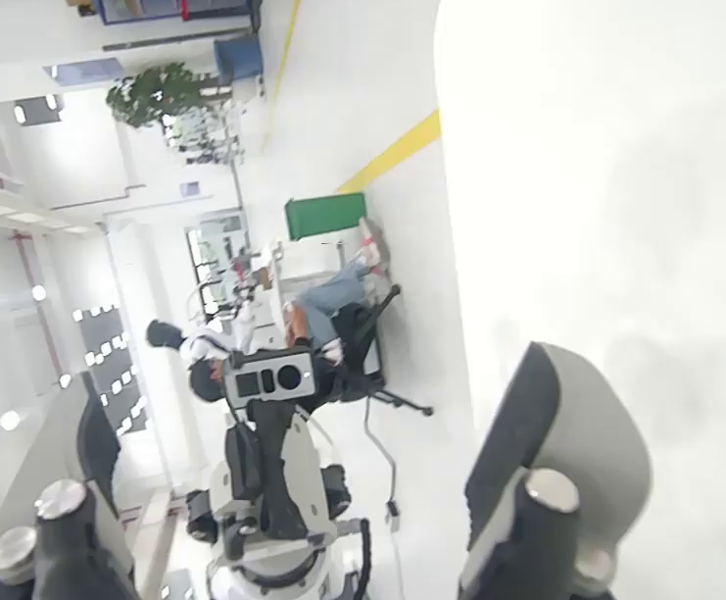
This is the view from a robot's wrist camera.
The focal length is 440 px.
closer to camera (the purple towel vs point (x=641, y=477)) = not in this picture
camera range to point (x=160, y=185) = 6.39m
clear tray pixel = not in frame
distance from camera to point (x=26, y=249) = 5.95m
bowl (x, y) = not in frame
